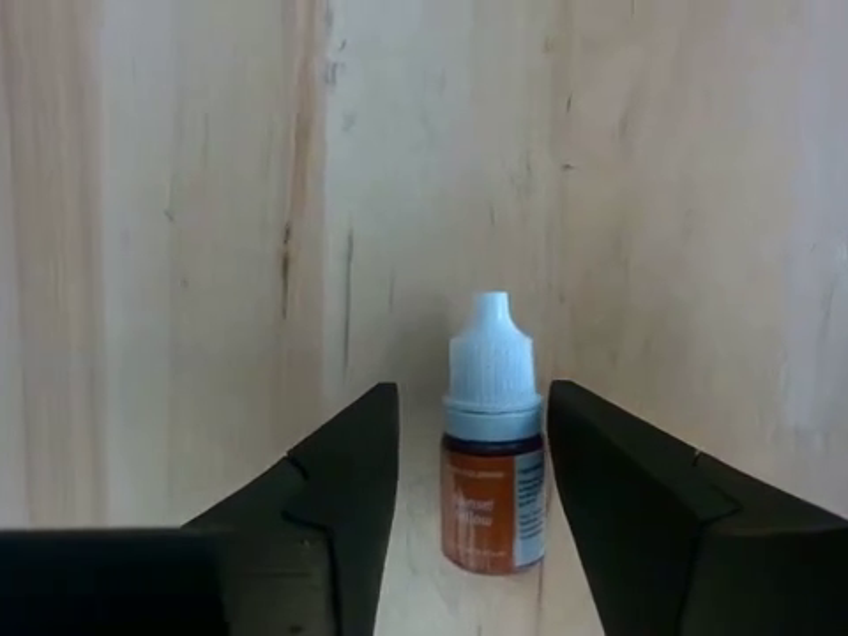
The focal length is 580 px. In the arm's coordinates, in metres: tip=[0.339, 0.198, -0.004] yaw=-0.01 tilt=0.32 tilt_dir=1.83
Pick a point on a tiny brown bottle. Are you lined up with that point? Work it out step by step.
Tiny brown bottle: at (492, 463)
Going straight down, the gripper lands at: (487, 413)
Offset right in the image ≈ 0.001 m
Offset up in the image ≈ -0.005 m
Image right, in the arm's axes = (cos(yaw), sin(yaw)) = (cos(-0.01), sin(-0.01)) = (1.000, -0.010)
Image up, in the arm's axes = (-sin(yaw), cos(yaw)) = (0.010, 1.000)
Move = offset right * image right + offset up * image up = 0.001 * (1.000, -0.010) + (-0.005) * (0.010, 1.000) = (0.001, -0.005) m
Goal = tip + move = (0.339, 0.198) + (0.001, -0.005) = (0.340, 0.193) m
Distance to move = sqrt(0.001^2 + (-0.005)^2) = 0.005 m
Lined up (within 0.02 m)? 0.005 < 0.02, so yes
